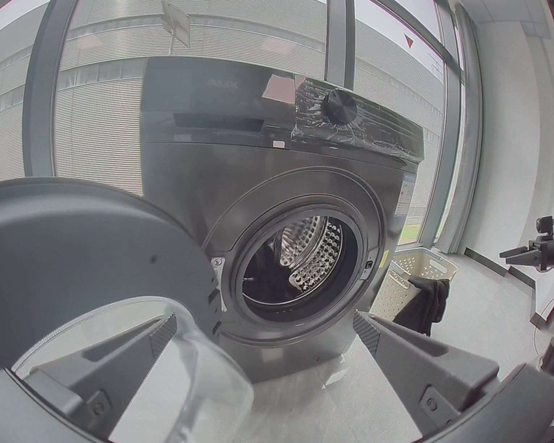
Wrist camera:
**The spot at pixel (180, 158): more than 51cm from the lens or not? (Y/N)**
N

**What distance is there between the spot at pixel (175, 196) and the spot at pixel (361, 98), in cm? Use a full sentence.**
A string stretched from the spot at pixel (175, 196) to the spot at pixel (361, 98) would measure 35.4cm.

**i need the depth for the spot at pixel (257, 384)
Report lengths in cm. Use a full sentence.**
The z-distance from the camera to the spot at pixel (257, 384) is 51.7cm.

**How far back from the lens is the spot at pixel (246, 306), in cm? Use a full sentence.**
The camera is separated from the spot at pixel (246, 306) by 36.8cm.

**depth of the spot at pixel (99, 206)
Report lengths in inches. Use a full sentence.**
The spot at pixel (99, 206) is at a depth of 3.4in.

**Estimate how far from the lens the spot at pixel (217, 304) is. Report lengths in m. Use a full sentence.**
The range from the camera to the spot at pixel (217, 304) is 0.276m.

